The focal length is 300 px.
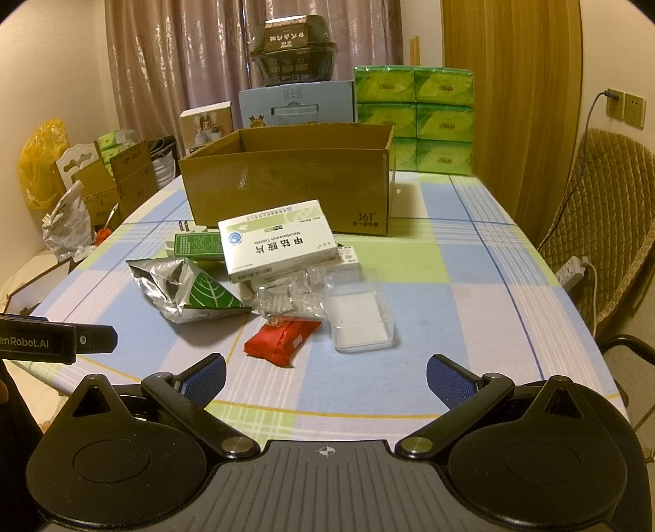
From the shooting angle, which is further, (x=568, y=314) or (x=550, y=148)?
(x=550, y=148)

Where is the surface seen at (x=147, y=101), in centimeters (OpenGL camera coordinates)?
(-113.8, 114.6, -144.3)

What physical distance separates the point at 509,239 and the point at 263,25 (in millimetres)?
683

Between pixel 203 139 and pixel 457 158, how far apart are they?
61.0cm

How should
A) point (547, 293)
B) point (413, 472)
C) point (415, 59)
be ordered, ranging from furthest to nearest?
point (415, 59) > point (547, 293) > point (413, 472)

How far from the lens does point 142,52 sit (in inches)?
48.01

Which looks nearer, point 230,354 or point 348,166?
point 230,354

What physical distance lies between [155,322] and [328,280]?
0.208m

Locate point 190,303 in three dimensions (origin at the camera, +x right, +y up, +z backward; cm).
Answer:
(-13.3, -2.0, -27.8)

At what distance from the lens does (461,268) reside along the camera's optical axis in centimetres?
36.5

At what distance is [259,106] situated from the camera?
0.626 metres

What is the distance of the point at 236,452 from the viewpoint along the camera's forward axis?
0.177ft

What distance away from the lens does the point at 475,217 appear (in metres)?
0.477

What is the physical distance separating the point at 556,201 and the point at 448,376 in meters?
1.102

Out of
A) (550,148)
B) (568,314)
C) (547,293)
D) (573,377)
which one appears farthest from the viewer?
(550,148)

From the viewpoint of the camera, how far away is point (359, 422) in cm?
21.7

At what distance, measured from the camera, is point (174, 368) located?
0.263 meters

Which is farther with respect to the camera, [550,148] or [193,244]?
[550,148]

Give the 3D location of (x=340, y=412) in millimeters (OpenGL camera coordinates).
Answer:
(10, -102, -225)

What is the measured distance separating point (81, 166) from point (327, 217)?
60.95 inches

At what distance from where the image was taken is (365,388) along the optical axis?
241 millimetres

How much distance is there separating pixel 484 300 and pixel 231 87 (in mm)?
1686

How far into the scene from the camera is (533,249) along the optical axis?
391 mm
